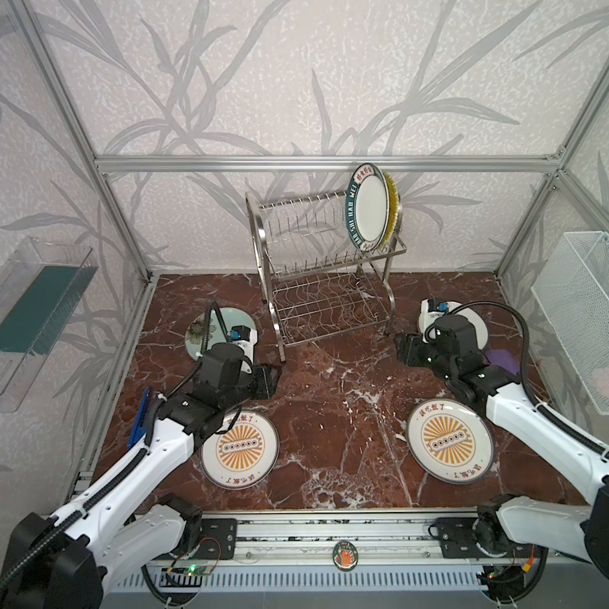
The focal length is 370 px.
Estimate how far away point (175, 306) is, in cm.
115.8
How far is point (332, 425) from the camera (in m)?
0.913
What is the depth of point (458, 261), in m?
1.268
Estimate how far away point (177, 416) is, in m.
0.564
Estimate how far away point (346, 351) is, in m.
1.052
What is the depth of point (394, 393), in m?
0.966
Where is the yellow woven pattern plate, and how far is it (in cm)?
(396, 214), 80.8 cm
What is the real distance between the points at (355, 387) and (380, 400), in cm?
7.1
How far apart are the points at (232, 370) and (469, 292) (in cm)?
87.3
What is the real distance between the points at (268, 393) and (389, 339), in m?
0.486
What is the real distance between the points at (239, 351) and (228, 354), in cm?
2.8
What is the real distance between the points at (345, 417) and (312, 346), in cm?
22.5
